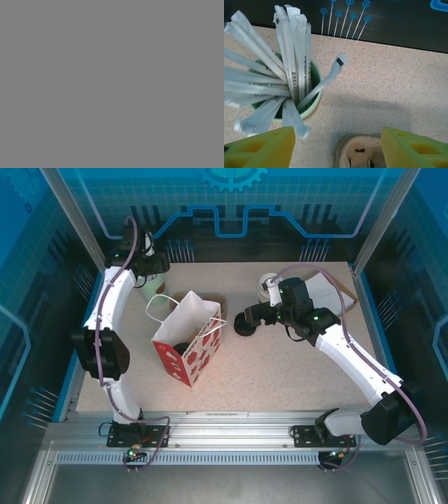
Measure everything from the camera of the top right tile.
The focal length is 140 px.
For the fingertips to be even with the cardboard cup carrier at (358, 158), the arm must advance 10cm.
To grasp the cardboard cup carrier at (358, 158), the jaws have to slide right.
